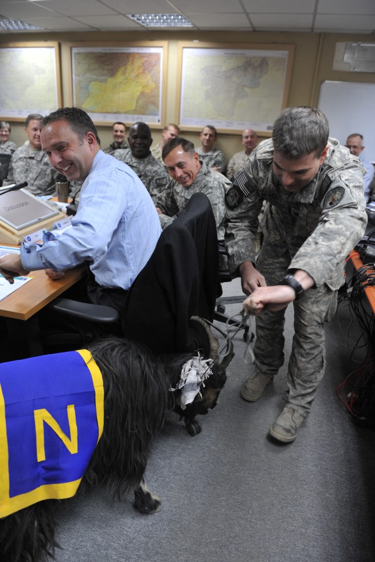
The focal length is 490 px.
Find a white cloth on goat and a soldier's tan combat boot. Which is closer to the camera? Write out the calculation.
White cloth on goat: pixel (192, 379), depth ≈ 191.1 cm
Soldier's tan combat boot: pixel (286, 425), depth ≈ 231.1 cm
Comparison: 191.1 < 231.1
Closer to the camera: white cloth on goat
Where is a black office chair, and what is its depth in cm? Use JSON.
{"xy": [167, 287], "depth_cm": 185.1}
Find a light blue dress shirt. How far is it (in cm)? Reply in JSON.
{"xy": [103, 228], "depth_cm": 190.3}
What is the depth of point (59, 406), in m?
1.484
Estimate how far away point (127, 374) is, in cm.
168.0
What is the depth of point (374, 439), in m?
2.396
